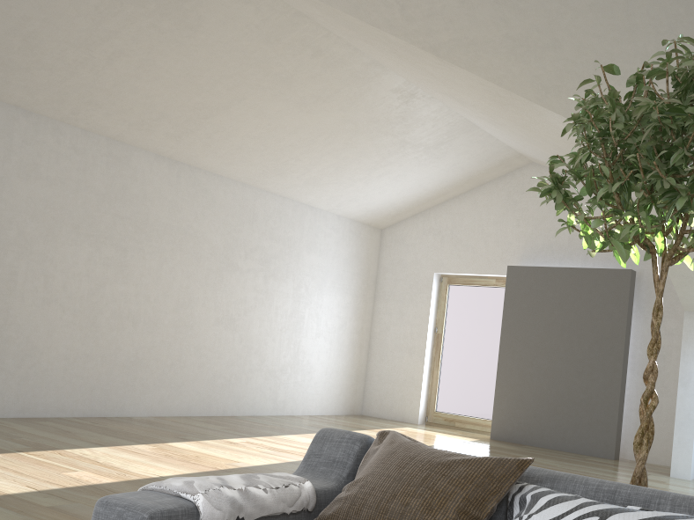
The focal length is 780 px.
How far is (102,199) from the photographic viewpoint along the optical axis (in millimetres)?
7909

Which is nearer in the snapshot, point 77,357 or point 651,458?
point 77,357

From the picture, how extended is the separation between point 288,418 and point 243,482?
308 inches

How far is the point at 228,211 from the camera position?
9.25 metres

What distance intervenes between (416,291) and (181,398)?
12.8ft

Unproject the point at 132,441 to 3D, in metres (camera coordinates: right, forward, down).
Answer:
(-1.77, 6.48, 1.50)

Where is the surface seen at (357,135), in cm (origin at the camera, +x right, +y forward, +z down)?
(12, 884, -138)

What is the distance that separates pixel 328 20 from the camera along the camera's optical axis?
254 inches

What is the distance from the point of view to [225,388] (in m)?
9.25

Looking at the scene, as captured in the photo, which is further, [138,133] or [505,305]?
[505,305]

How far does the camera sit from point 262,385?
973 cm

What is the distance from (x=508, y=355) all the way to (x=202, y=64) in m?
5.21

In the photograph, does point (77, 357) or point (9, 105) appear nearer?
point (9, 105)

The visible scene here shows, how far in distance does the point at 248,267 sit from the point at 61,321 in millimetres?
2540

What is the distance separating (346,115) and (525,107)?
2531mm

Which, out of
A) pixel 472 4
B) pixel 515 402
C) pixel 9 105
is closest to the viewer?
pixel 472 4

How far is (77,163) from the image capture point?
769cm

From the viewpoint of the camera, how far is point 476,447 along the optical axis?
8.66m

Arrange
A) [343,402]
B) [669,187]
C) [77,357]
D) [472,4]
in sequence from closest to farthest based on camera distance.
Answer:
[669,187] < [472,4] < [77,357] < [343,402]

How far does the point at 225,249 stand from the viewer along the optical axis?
9221 millimetres

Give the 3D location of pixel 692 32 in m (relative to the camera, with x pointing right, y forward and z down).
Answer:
(2.14, 4.82, -1.41)

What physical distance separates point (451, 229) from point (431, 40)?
18.0ft

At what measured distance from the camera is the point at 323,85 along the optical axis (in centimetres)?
776
